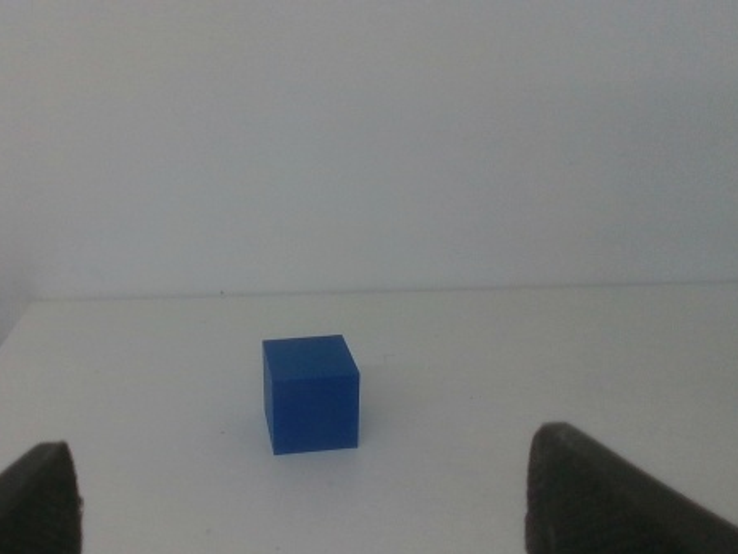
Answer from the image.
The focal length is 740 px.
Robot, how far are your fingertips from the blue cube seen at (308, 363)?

approximately 13.1 inches

